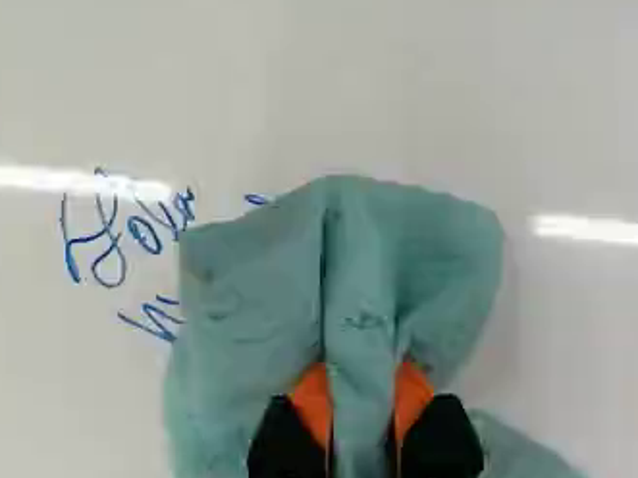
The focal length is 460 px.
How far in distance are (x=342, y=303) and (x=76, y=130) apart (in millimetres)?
180

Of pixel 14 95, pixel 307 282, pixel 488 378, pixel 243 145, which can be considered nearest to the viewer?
pixel 307 282

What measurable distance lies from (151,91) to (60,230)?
86 millimetres

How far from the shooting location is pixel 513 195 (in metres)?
0.228

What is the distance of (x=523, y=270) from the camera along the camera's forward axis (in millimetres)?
216

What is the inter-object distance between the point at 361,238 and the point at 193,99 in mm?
134

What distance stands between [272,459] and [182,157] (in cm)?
17.2

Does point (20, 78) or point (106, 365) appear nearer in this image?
point (106, 365)

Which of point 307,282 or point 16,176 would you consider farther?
point 16,176

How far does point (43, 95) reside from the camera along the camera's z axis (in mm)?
267

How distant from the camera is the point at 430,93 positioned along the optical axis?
249mm

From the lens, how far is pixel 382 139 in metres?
0.243

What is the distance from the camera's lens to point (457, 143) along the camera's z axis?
0.239 m

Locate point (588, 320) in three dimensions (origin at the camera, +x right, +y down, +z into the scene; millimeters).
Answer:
(129, 39, 206)

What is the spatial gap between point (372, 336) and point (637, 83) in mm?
205

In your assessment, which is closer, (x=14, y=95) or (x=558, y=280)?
(x=558, y=280)

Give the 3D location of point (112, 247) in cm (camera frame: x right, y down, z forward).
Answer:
(-10.1, 0.5, 23.8)

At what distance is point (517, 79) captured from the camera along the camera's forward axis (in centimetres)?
24.7

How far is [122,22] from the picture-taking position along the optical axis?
0.277 m

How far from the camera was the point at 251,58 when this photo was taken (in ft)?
0.865

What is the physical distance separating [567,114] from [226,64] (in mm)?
181

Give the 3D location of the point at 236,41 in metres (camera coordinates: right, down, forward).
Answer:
(-0.043, -0.104, 0.267)

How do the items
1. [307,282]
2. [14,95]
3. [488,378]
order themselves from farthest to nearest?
[14,95] → [488,378] → [307,282]
